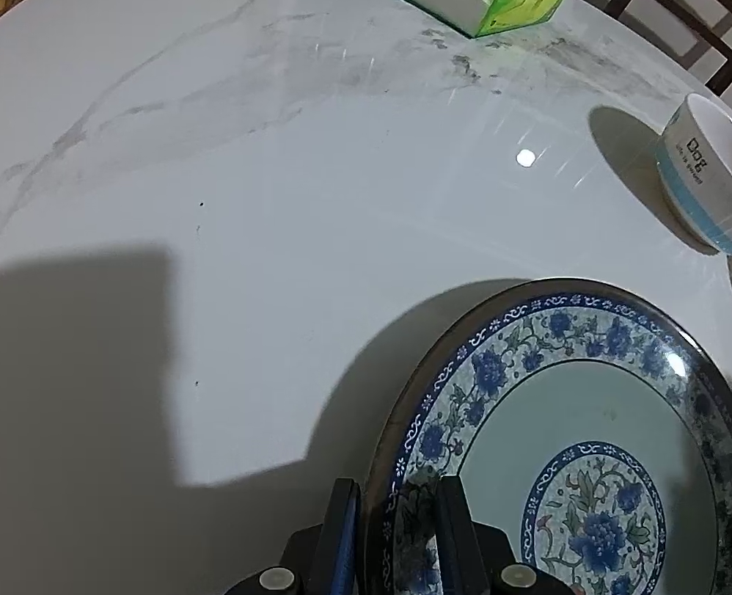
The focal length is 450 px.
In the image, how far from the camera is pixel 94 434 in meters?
0.119

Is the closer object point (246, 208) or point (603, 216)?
point (246, 208)

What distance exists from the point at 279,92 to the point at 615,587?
0.261 meters

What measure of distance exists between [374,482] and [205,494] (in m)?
0.052

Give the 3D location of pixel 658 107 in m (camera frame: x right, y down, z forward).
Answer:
(0.260, -0.190, 0.328)

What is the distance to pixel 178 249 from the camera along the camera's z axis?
0.154m

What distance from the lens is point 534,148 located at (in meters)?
0.229

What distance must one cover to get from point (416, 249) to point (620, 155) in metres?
0.185

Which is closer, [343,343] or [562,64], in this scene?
[343,343]

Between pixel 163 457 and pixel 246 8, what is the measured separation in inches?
10.52

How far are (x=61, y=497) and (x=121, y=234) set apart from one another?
0.095 meters

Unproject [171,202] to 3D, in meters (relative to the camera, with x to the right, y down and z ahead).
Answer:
(-0.076, -0.039, 0.163)

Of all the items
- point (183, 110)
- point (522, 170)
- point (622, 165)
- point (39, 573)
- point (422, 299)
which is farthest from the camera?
point (622, 165)

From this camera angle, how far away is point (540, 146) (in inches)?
9.13

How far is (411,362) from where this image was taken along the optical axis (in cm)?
15.3

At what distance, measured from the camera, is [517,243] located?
0.191m

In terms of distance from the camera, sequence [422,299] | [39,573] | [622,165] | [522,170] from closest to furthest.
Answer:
1. [39,573]
2. [422,299]
3. [522,170]
4. [622,165]

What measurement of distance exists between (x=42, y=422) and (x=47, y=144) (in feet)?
0.435

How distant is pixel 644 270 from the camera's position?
0.683ft

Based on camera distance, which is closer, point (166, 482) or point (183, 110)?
point (166, 482)

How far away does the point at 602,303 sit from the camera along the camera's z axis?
16.0 cm

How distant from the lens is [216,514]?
116 mm

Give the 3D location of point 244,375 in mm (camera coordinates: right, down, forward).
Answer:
(-39, 24, 138)
